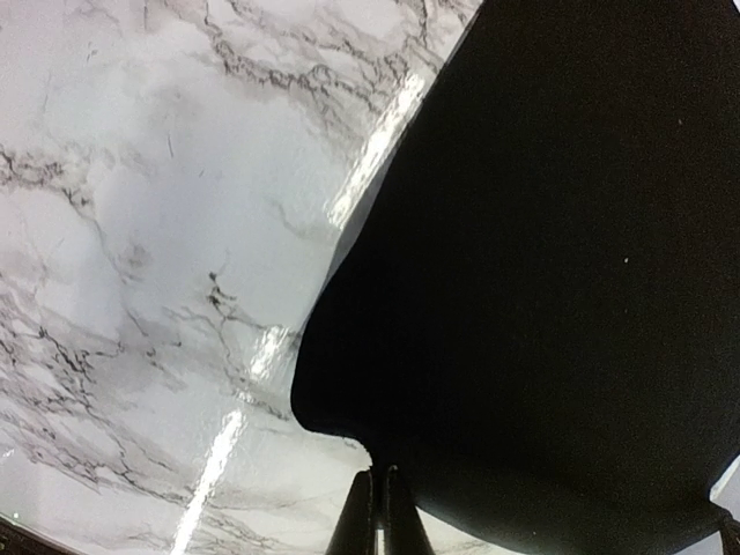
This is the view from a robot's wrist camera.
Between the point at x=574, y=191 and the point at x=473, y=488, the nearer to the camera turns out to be the point at x=574, y=191.
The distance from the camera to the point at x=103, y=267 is 137 millimeters.
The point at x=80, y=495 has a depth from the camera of 158 millimeters.
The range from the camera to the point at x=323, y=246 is 160 millimeters.
